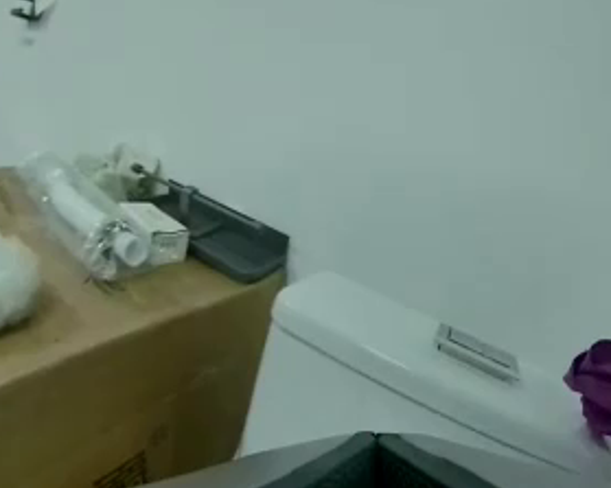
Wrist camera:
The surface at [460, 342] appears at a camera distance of 28.4 centimeters.
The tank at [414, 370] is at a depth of 24.6 centimeters.
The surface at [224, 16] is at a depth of 57.1 centimeters.
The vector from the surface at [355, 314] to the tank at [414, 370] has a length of 8.4 centimeters.
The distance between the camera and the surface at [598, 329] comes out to 32.8 centimeters.
